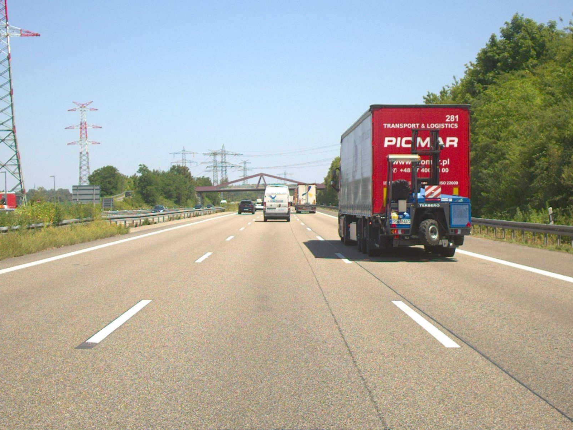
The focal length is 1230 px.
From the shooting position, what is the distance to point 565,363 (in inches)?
457

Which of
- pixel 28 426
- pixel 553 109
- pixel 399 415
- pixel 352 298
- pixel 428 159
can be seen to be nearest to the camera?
pixel 28 426

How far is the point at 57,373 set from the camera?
34.9 feet

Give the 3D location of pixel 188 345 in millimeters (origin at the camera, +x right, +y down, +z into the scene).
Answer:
(-1026, 1357, 12816)

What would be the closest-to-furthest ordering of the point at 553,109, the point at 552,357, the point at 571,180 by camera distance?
the point at 552,357 → the point at 571,180 → the point at 553,109

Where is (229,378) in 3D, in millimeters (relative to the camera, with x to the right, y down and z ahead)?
(-490, 1388, 10465)

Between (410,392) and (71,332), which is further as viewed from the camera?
(71,332)

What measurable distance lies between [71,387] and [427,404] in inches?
113

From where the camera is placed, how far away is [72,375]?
10.6m

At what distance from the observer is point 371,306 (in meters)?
17.7

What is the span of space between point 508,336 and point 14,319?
615 centimetres

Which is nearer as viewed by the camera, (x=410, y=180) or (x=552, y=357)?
(x=552, y=357)

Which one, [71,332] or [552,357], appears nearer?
[552,357]

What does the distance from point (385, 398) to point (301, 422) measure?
125cm

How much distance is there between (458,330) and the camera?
568 inches

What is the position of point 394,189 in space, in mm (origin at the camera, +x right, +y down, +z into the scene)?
(2697, -641, 30515)

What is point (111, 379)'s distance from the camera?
10.4 metres

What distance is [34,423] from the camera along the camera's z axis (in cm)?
840

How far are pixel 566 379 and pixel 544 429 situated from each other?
2548 millimetres

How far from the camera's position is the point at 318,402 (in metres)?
9.28

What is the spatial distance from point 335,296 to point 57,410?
36.2 feet

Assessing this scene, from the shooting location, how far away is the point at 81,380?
10285mm

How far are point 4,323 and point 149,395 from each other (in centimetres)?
603
